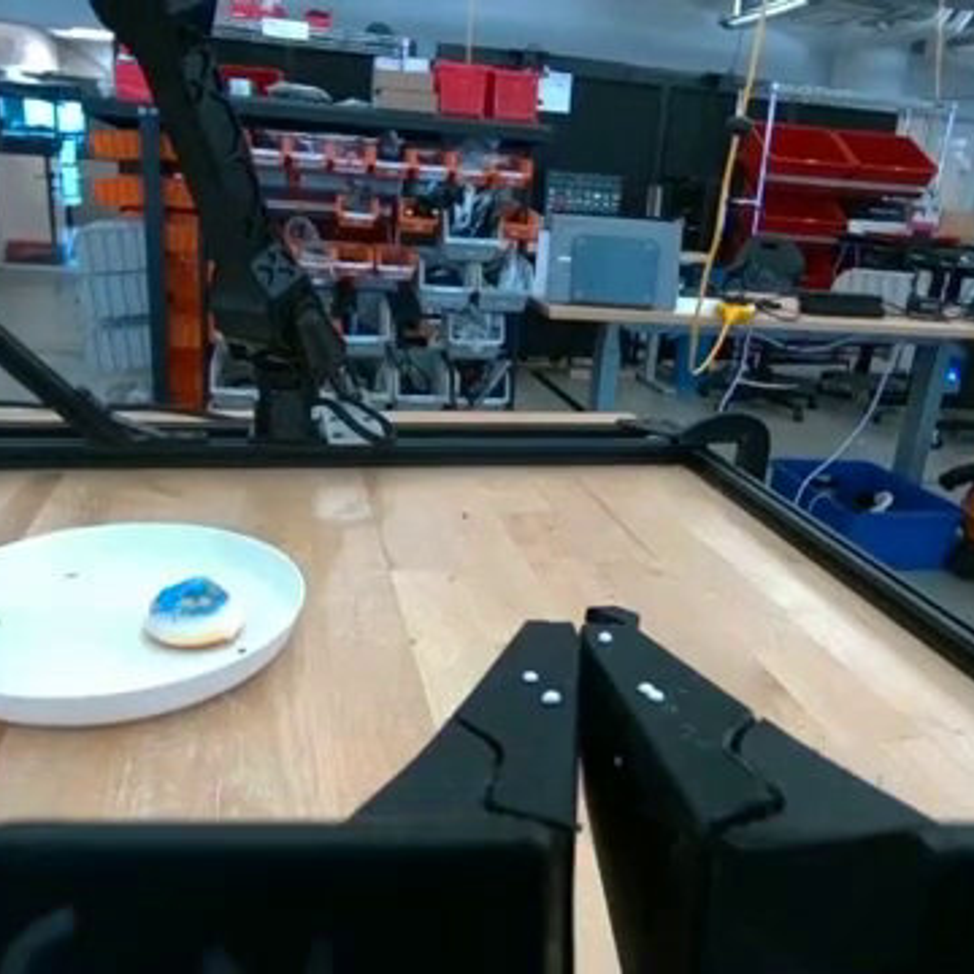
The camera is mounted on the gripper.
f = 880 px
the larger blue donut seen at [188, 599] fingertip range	38.4 centimeters
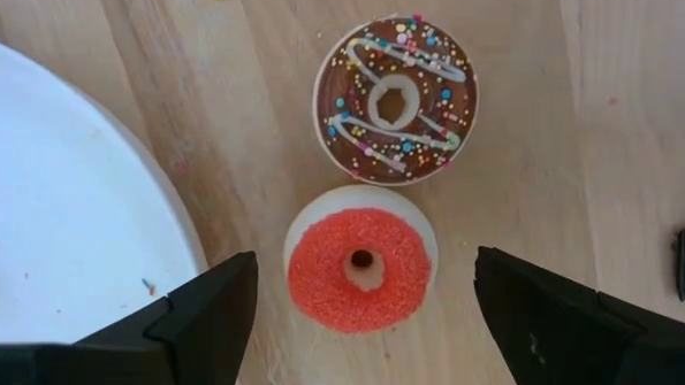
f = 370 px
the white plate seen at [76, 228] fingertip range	10.9 centimeters
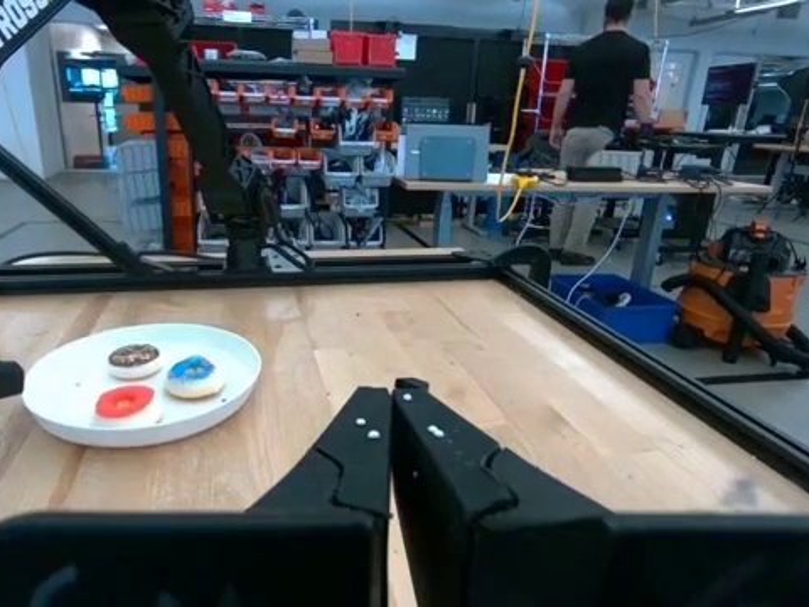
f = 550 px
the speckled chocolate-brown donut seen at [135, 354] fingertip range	42.3 centimeters
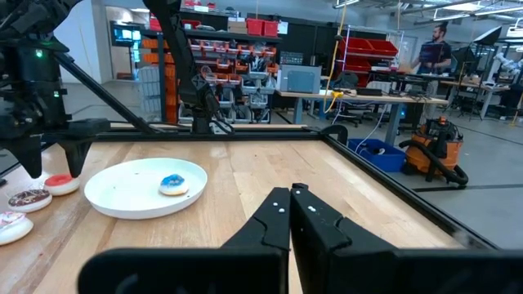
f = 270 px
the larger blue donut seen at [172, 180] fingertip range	38.4 centimeters
